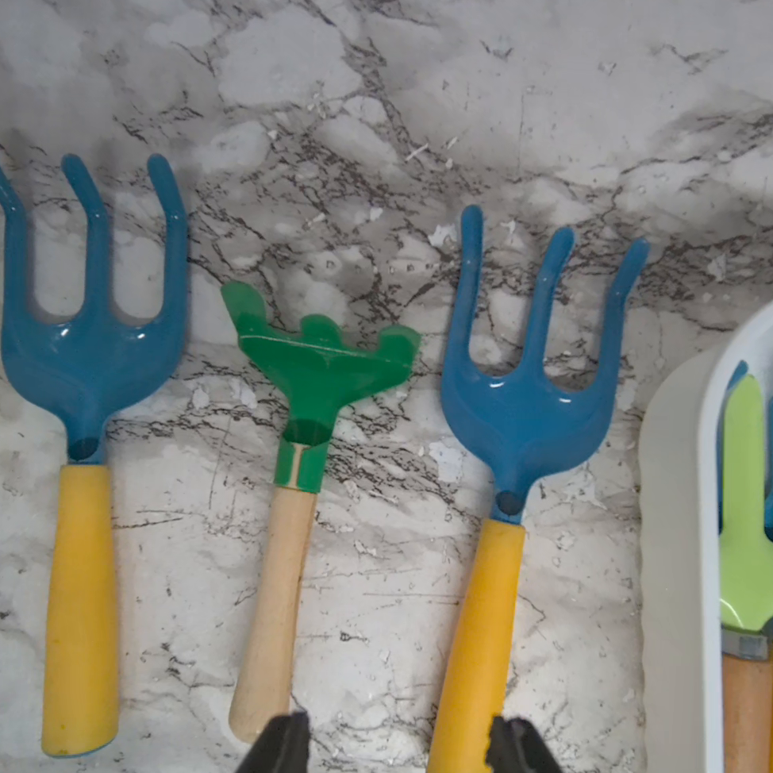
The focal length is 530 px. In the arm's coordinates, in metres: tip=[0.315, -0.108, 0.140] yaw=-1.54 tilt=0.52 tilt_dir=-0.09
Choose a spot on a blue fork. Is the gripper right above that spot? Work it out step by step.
Blue fork: at (85, 367)
Where the gripper would land: (374, 582)
Offset right in the image ≈ -0.114 m
Offset up in the image ≈ 0.084 m
Image right, in the arm's axes = (cos(yaw), sin(yaw)) = (cos(-1.54), sin(-1.54)) = (0.031, -1.000)
Image up, in the arm's axes = (-sin(yaw), cos(yaw)) = (1.000, 0.031)
Move = offset right · image right + offset up · image up = -0.114 · (0.031, -1.000) + 0.084 · (1.000, 0.031) = (0.080, 0.117) m
New position = tip + move = (0.315, -0.108) + (0.080, 0.117) = (0.395, 0.009) m
Length of the move = √(0.080² + 0.117²) = 0.142 m
Lined up (within 0.02 m)? 0.142 ≥ 0.02, so no
